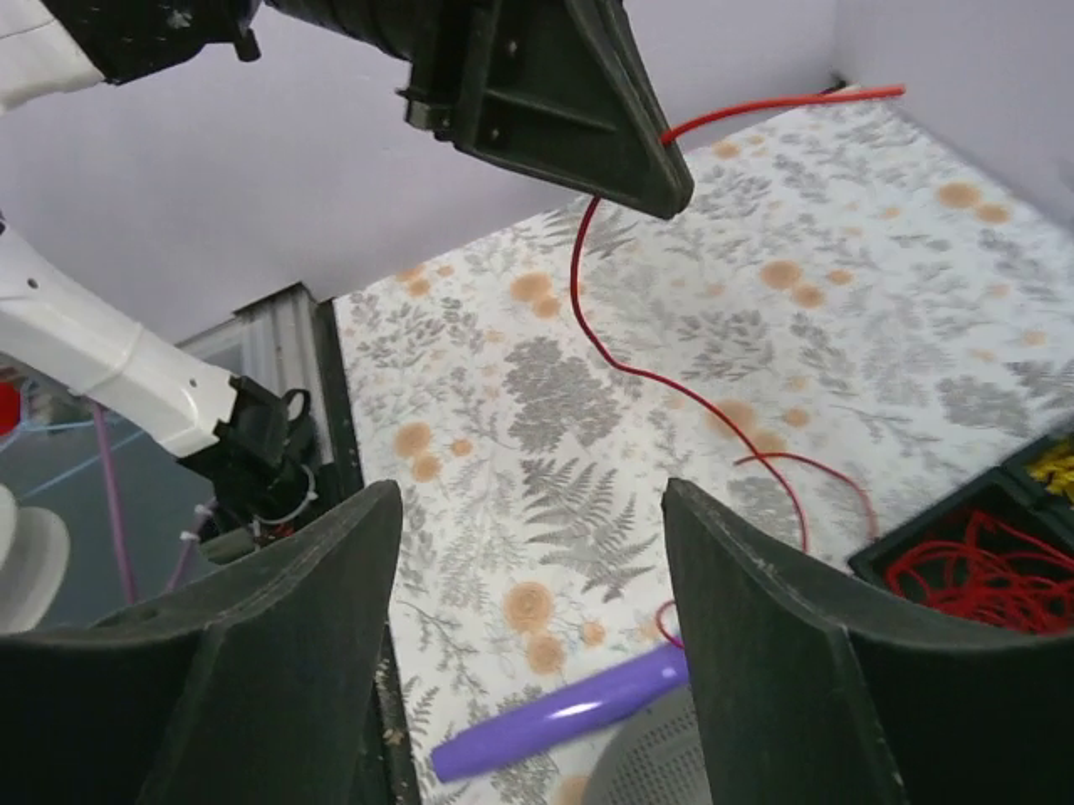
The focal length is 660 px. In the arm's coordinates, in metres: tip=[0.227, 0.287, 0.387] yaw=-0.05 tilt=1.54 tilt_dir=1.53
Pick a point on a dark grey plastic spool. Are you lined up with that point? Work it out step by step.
Dark grey plastic spool: at (650, 763)
Spot straight below the gripper: (660, 757)
Error right in the picture: about -0.007 m
Error up in the picture: about -0.003 m
Picture right, in the arm's axes = (cos(yaw), sin(yaw)) = (cos(-0.05), sin(-0.05)) = (0.999, -0.050)
Picture up, in the arm's axes = (-sin(yaw), cos(yaw)) = (0.050, 0.999)
Move = error right * picture right + error up * picture up = -0.007 * (0.999, -0.050) + (-0.003) * (0.050, 0.999) = (-0.007, -0.003) m
Target = tip + move = (0.227, 0.287) + (-0.007, -0.003) = (0.220, 0.284) m
Distance to move = sqrt((-0.007)^2 + (-0.003)^2) = 0.008 m
Lined up (within 0.02 m)? 0.008 < 0.02, so yes
